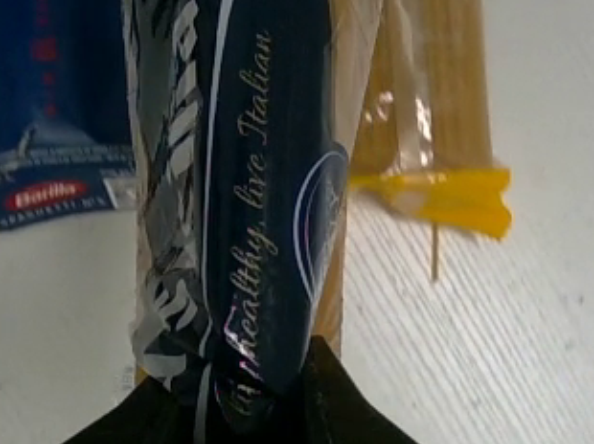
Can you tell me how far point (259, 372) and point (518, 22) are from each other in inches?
9.56

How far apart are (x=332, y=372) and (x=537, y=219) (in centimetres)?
20.8

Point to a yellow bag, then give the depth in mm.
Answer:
(441,43), 264 mm

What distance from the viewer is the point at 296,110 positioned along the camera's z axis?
10.9 centimetres

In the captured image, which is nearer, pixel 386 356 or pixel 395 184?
pixel 395 184

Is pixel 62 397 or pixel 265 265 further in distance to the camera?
pixel 62 397

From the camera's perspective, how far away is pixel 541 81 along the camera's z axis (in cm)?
30.5

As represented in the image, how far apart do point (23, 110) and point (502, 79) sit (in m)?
0.182

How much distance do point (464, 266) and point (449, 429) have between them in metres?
0.064

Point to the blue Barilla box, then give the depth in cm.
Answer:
(39,43), 22.6 cm

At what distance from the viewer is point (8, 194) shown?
9.16 inches

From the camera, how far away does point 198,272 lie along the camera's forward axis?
10.7 cm

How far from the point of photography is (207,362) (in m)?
0.105

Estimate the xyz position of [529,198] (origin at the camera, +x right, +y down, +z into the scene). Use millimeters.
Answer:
(92, -9, 302)

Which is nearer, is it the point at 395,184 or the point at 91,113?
the point at 91,113

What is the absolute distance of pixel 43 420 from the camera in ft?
0.893

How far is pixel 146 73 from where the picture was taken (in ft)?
0.382

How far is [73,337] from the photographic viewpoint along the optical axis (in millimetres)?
275

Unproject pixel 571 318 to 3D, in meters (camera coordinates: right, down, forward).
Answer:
(0.109, 0.039, 0.301)
